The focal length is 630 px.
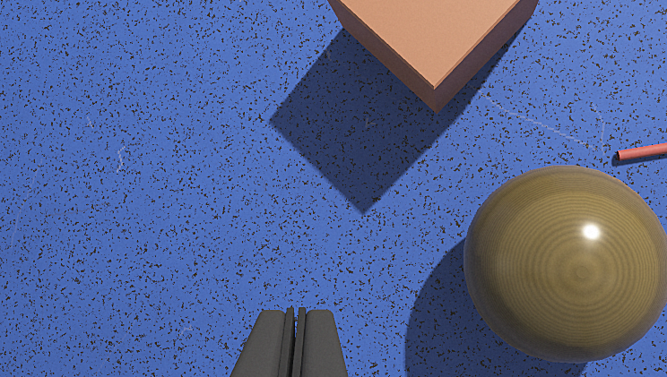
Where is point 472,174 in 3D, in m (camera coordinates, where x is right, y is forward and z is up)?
(0.048, 0.217, 0.005)

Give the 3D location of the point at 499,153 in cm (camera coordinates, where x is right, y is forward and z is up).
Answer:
(5.7, 21.5, 1.2)

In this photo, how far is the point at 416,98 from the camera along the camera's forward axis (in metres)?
0.221

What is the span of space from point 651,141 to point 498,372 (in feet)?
0.302

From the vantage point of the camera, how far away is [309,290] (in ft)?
0.741

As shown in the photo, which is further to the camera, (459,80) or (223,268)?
(223,268)

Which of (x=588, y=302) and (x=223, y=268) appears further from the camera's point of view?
(x=223, y=268)

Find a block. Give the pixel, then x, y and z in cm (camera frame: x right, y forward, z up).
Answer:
(434, 18), at (2.8, 17.4, 4.7)

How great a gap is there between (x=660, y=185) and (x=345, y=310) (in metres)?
0.113

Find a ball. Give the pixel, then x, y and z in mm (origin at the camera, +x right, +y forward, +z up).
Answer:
(567,264), at (58, 157, -19)

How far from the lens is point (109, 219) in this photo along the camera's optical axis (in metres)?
0.241

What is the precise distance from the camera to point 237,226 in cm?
23.1

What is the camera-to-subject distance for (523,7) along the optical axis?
0.185 metres

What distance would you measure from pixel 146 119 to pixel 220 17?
0.048 metres

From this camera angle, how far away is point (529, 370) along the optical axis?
0.211 m

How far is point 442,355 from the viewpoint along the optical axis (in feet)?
0.711

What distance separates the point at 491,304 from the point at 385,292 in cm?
5.5

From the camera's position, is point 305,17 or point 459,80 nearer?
point 459,80

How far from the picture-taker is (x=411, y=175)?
0.221 m
